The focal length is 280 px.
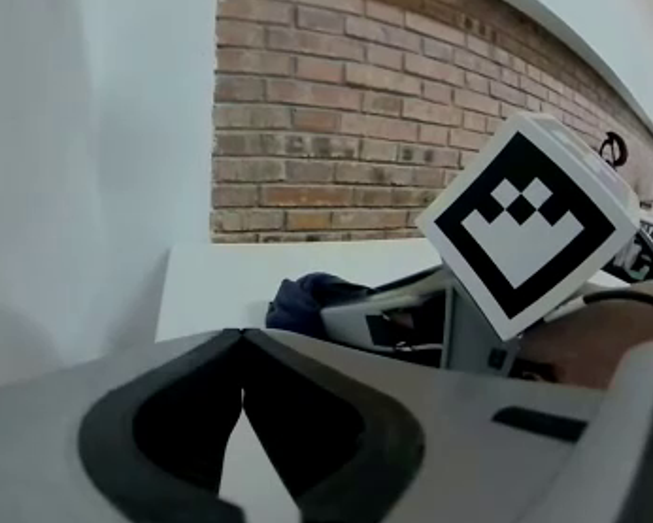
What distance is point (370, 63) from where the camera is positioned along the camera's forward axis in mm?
605

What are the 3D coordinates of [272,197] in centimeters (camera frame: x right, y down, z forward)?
(-12.2, -14.9, 64.6)

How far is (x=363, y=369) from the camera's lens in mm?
88

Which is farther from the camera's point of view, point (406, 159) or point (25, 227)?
point (406, 159)

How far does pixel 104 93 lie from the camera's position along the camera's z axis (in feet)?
0.84

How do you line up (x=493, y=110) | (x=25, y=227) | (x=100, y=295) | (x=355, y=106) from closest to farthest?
(x=25, y=227)
(x=100, y=295)
(x=355, y=106)
(x=493, y=110)

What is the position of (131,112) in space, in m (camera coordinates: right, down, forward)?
(-0.259, -0.198, 0.285)

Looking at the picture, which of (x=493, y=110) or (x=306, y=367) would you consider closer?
(x=306, y=367)

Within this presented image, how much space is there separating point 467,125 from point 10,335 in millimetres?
1072

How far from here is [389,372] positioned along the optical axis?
87 millimetres

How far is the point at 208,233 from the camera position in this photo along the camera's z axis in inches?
24.22

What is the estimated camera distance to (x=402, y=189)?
0.80 metres

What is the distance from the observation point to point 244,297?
319 mm

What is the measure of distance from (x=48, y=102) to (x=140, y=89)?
160mm

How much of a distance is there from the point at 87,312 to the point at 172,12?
0.44 m

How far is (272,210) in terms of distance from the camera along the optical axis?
66.1 centimetres

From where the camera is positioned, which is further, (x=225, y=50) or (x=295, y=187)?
(x=295, y=187)

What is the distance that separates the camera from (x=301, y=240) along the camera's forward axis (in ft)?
2.40

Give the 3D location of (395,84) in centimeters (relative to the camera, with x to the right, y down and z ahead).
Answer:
(20.1, -44.0, 65.7)

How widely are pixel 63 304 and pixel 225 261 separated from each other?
0.21 metres

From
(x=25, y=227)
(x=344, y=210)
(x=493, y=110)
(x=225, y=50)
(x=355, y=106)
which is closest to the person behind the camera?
(x=25, y=227)

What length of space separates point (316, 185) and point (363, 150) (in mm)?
155

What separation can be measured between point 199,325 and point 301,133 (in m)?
0.50
